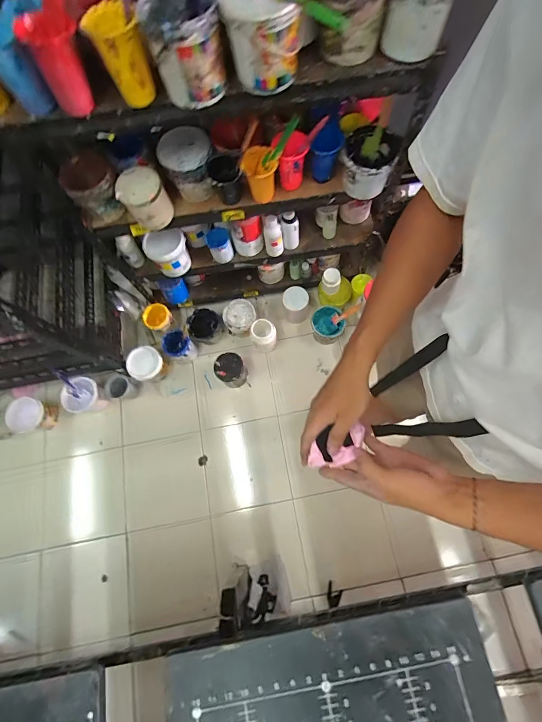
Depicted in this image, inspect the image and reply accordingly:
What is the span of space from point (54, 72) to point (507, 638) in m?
1.765

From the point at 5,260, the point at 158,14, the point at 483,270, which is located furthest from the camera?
the point at 5,260

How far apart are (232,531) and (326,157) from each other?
1197 mm

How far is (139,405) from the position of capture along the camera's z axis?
53.82 inches

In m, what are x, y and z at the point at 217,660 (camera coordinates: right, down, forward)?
(-0.065, 0.373, 0.461)

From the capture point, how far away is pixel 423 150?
369mm

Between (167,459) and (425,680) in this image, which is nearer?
(425,680)

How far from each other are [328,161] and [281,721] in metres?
0.995

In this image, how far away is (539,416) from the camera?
0.339 m

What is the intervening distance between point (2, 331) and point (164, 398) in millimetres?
582

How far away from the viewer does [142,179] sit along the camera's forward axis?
80.3cm

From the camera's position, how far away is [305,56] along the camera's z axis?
59.3 cm

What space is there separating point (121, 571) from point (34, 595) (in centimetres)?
29.1

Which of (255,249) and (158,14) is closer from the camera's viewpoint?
(158,14)

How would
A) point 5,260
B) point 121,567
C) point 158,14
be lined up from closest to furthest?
point 158,14 < point 121,567 < point 5,260

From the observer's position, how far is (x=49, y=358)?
1.126 metres

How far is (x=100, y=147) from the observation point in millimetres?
818

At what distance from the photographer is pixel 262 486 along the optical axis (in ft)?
4.136

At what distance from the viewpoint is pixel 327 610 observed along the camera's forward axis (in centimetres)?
110.2

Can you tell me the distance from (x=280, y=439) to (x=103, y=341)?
812mm

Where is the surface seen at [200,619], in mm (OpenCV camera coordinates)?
(-226, 831, 1186)

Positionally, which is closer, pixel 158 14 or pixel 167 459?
pixel 158 14

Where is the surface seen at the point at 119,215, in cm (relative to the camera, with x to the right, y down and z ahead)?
(-40.0, -39.0, 92.2)
